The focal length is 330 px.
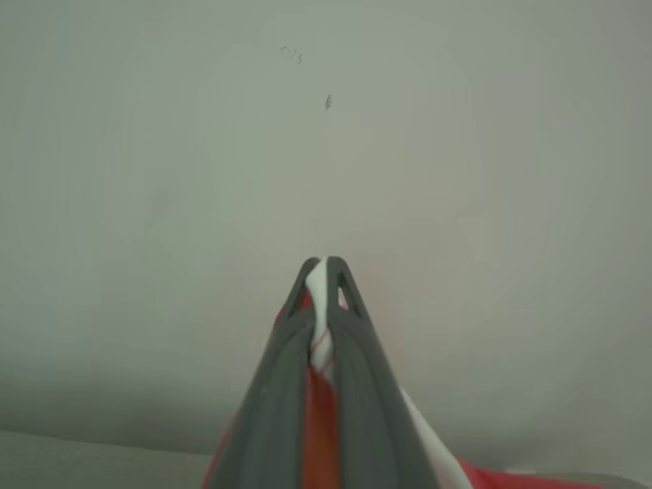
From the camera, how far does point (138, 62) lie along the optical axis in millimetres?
205

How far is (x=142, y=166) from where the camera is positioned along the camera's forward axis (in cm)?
23.3

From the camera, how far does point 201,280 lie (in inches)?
11.08

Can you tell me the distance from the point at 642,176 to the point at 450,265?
196mm

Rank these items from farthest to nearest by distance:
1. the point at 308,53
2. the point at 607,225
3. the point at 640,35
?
the point at 607,225 → the point at 640,35 → the point at 308,53

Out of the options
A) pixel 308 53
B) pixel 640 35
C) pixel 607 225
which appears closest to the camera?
pixel 308 53

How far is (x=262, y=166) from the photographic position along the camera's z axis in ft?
0.810

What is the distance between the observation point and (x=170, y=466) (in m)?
0.247

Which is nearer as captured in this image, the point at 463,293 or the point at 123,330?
the point at 123,330

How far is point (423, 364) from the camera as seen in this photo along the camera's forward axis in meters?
0.380

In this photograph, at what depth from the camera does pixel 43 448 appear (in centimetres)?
21.2

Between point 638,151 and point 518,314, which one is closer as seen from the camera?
point 638,151

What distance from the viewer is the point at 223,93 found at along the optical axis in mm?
221

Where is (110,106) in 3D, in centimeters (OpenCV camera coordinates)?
(-14.0, -9.0, 21.3)

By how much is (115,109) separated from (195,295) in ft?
0.506

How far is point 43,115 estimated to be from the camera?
208 millimetres

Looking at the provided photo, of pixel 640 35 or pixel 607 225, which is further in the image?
pixel 607 225

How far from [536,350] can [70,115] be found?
0.515 meters

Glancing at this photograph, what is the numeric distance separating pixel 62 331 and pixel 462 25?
1.309ft

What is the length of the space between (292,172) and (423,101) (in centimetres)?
10.8

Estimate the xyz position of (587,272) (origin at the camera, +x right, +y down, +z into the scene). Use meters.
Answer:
(0.281, 0.029, 0.353)

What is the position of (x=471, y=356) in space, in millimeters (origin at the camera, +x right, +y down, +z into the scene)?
(172, 133, 388)

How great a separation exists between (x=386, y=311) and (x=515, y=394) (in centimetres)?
27.5
